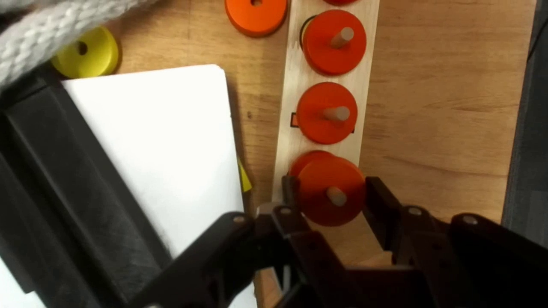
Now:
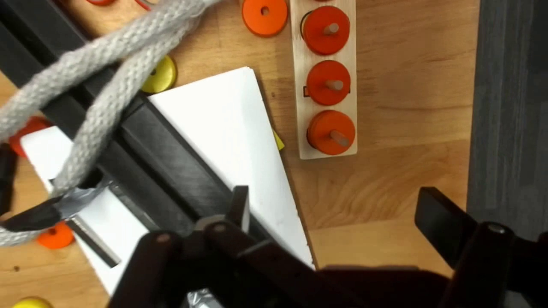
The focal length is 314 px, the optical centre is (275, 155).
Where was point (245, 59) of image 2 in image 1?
[219, 60]
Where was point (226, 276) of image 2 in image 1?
on the gripper
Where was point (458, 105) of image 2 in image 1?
[490, 172]
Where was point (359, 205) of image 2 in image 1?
hidden
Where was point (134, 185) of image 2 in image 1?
[5, 209]
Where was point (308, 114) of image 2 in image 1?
[292, 150]
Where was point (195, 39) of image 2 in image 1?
[155, 21]
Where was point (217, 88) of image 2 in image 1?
[168, 87]
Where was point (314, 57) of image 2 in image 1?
[313, 75]
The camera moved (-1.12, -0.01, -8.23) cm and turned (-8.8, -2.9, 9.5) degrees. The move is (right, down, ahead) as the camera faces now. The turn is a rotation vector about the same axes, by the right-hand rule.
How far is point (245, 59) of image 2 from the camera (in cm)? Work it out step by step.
Same point in image 1: (219, 60)
Lens distortion: small
Without the rotation = (219, 60) rotated by (8.8, 2.9, -9.5) degrees = (213, 16)
Parallax in y = 16 - 59 = -43 px
Pixels from centre = 16 - 155 = -139 px
Depth = (focal length * move down - pixels from centre * move ahead) / parallax = (314 * (-0.01) - (-139) * (-8.23)) / (-43) = (-3.14 - 1143.97) / (-43) = -1147.11 / (-43) = 26.7 cm
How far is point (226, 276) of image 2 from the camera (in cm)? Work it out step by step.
Same point in image 1: it moves with the camera, so can't triangulate
Depth: about 11.6 cm
